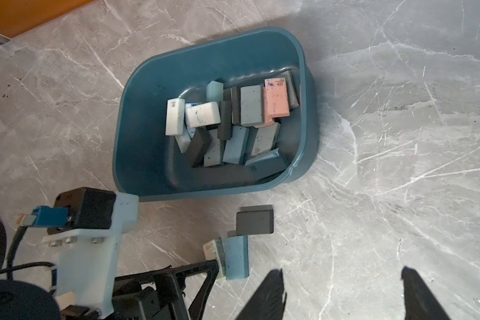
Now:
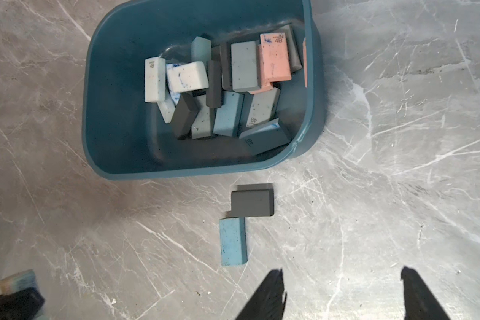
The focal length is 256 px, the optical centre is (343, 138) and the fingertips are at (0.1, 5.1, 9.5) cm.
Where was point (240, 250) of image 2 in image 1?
[243, 266]
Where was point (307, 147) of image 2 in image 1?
[302, 172]
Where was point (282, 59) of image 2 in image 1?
[282, 99]
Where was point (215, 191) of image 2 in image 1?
[222, 213]
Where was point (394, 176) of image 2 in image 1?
[376, 196]
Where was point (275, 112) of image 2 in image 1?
[275, 142]
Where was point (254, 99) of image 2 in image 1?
[258, 132]
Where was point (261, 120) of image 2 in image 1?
[264, 150]
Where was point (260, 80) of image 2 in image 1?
[263, 116]
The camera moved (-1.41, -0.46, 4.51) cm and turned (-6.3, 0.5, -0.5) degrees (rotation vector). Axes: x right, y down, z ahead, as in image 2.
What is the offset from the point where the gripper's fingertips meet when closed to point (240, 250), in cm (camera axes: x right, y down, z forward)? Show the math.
In image 1: (243, 266)
Lens distortion: small, but non-square pixels can throw off triangulation
Depth by eye ≈ 25.8 cm
Right of the camera ≈ -10.3 cm
Down from the camera ≈ 10.6 cm
From the fingertips = (right, down, depth) - fingertips = (-10.3, 10.6, 25.8) - (0.1, 5.1, 9.5) = (-10.4, 5.5, 16.3) cm
Between the fingers? no
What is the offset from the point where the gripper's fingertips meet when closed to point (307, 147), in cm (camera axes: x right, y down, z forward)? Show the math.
In image 1: (302, 172)
Lens distortion: small
Without the rotation = (302, 172) rotated by (6.3, -0.5, 0.5) degrees = (300, 143)
Shift in x = 300 - 307 = -7 px, too small to triangulate
Depth by eye ≈ 24.1 cm
Right of the camera = (x - centre x) × depth / focal length = (307 - 343) × 24.1 / 256 = -3.4 cm
Down from the camera = (y - centre y) × depth / focal length = (147 - 138) × 24.1 / 256 = 0.8 cm
From the fingertips = (right, down, depth) - fingertips = (-3.4, 0.8, 24.1) - (0.1, 5.1, 9.5) = (-3.5, -4.3, 14.6) cm
Between the fingers? no
